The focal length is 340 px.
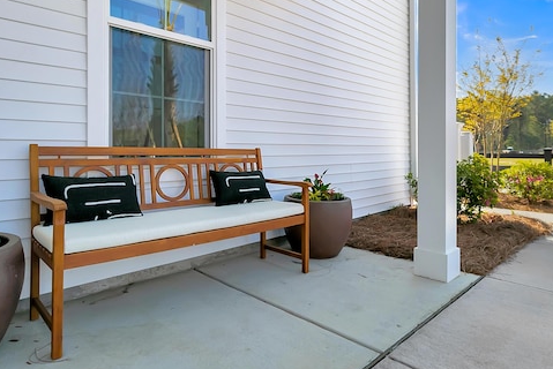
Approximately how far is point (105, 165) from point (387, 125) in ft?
12.8

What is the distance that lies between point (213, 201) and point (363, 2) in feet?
11.1

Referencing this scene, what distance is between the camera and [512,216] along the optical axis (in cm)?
446

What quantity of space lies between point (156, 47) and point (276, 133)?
1347mm

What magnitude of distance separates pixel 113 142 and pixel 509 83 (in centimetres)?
705

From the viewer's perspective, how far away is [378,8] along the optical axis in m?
4.57

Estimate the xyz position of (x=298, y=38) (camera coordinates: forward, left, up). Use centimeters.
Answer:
(351, -24, 156)

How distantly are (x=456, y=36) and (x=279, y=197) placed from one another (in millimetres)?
2034

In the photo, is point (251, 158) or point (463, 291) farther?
point (251, 158)

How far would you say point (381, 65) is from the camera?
4.71 m

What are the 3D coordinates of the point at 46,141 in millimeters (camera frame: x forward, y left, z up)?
(2094, 1411, 271)

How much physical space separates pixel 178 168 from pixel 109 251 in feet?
3.49

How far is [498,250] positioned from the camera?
299cm

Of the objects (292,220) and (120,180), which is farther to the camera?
(292,220)

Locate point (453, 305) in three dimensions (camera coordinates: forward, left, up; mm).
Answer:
(2075, -1079, -731)

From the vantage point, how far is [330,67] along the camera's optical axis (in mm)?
3918

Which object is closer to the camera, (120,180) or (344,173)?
(120,180)

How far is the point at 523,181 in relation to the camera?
5402 millimetres

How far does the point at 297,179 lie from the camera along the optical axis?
3622mm

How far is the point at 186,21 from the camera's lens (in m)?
2.68

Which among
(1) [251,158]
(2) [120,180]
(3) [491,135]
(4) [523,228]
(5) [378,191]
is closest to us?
(2) [120,180]

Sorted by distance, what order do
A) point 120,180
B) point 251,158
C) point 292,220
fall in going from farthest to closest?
1. point 251,158
2. point 292,220
3. point 120,180

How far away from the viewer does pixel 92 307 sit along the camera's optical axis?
2.11 m
